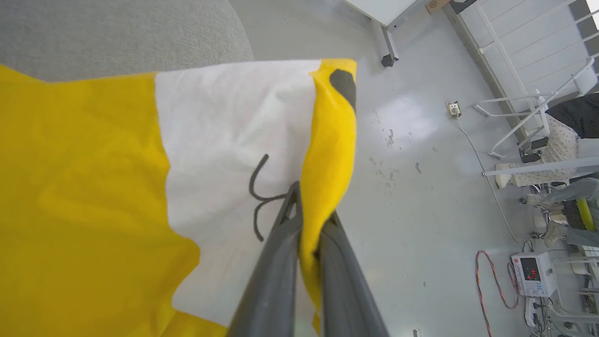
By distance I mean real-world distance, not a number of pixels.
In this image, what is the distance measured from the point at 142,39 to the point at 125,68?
0.035m

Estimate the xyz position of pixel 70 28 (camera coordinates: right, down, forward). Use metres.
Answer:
(-0.162, -0.099, 0.157)

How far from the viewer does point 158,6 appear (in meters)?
0.209

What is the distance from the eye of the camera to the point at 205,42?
0.232 metres

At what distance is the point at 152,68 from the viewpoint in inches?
7.32

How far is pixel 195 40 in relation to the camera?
0.224m

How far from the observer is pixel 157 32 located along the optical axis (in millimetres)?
200

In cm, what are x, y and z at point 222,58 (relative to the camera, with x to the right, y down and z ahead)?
(-7.9, -11.3, 24.2)

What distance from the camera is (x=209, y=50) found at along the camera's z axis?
9.14 inches

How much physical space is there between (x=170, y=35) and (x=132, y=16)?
0.030 meters

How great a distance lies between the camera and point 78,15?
163 millimetres

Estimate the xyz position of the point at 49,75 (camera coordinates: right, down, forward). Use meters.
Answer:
(-0.159, -0.059, 0.142)

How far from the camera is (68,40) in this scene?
0.506 feet

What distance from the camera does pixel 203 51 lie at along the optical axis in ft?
0.743
